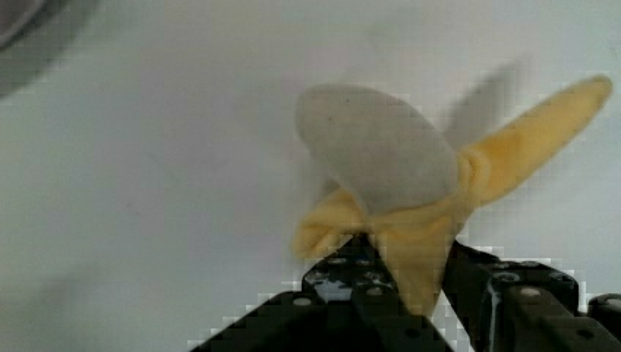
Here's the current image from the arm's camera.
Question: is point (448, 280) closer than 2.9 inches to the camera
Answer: nope

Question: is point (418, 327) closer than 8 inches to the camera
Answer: yep

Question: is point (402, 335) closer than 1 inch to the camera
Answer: nope

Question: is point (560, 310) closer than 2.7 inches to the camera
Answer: nope

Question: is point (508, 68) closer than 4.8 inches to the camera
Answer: nope

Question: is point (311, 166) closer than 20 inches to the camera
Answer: yep

